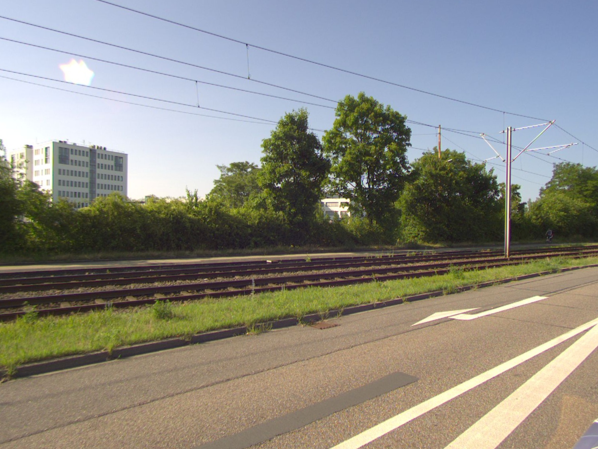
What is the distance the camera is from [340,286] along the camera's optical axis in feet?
33.2

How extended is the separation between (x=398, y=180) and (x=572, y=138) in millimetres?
12464

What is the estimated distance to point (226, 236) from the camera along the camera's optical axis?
76.6 ft

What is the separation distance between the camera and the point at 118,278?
12.4 m

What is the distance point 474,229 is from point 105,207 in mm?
34772

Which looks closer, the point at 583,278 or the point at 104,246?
the point at 583,278

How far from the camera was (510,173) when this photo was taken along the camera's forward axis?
23288 millimetres

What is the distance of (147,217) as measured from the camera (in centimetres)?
2022

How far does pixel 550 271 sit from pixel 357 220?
718 inches

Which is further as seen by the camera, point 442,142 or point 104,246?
point 442,142

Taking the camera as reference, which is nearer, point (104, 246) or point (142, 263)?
point (142, 263)

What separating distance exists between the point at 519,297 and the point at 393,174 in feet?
73.5

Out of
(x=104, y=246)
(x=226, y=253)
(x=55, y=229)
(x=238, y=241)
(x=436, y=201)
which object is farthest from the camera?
(x=436, y=201)

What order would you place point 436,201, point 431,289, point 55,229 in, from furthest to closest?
1. point 436,201
2. point 55,229
3. point 431,289

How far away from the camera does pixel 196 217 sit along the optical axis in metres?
22.2

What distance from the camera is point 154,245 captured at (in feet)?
69.2

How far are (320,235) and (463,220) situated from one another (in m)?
17.5

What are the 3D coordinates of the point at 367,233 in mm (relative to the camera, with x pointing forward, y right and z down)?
(31260, 5399, 640)

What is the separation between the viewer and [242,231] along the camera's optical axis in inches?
957

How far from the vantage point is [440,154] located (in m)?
39.9

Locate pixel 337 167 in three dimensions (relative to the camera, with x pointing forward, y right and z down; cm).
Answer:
(2999, 287, -413)

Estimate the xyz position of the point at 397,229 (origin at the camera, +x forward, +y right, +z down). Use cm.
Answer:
(3307, 816, 43)

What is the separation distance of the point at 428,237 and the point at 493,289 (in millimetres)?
26859
